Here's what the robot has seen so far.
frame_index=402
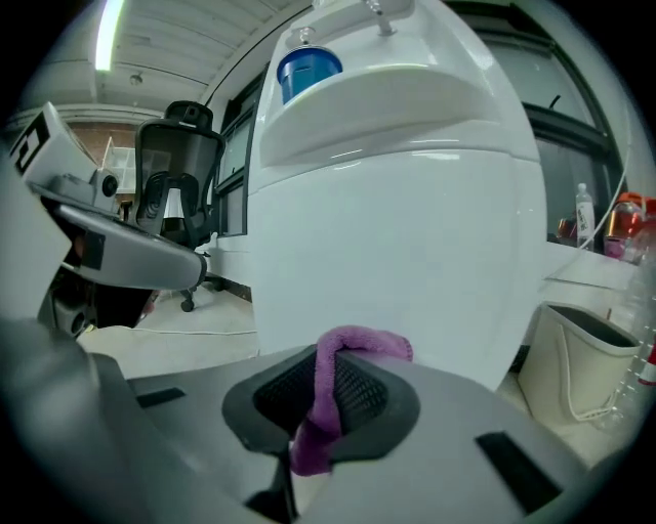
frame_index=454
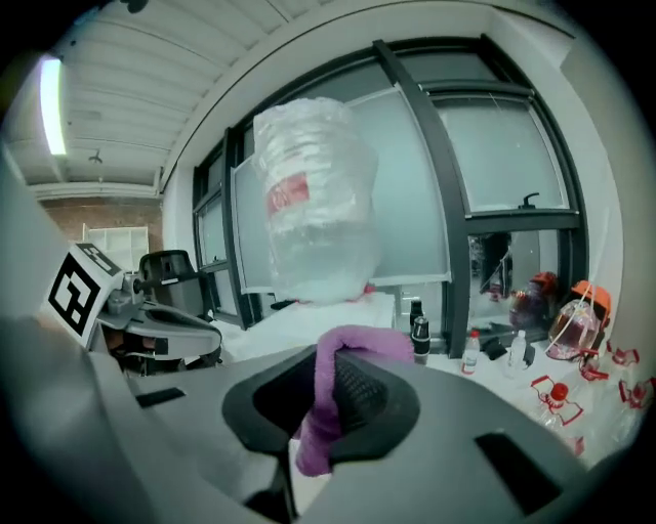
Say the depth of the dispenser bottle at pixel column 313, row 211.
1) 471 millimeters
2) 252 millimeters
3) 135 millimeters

2

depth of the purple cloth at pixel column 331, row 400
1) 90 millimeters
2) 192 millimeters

1

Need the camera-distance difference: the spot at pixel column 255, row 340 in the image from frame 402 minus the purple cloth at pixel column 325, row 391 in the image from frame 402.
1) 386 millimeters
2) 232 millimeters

1

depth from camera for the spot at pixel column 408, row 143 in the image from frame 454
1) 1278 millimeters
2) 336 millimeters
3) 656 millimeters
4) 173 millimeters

3

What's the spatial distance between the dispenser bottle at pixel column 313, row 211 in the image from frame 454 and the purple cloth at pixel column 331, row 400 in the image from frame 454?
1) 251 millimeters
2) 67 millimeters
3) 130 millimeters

1

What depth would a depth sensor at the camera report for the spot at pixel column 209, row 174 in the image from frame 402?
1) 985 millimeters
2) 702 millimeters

2

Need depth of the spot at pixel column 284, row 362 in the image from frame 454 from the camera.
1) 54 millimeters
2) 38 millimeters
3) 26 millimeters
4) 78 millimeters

4

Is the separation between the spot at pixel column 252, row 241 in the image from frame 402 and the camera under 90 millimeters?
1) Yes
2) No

2

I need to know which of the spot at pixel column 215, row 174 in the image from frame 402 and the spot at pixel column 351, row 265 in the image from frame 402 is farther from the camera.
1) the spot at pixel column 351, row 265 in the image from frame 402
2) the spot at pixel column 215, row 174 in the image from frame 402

2

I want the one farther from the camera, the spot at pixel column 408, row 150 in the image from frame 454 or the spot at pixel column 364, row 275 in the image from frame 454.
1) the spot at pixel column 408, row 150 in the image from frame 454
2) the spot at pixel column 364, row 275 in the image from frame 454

1

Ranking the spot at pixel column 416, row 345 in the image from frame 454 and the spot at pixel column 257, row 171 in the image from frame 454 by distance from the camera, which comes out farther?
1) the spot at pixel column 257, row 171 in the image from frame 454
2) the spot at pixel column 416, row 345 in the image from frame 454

2

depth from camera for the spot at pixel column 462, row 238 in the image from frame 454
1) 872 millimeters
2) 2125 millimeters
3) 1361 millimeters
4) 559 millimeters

4

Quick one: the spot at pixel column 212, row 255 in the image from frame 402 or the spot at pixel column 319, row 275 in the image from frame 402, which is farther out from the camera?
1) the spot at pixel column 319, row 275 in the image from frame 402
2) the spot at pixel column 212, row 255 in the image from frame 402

2

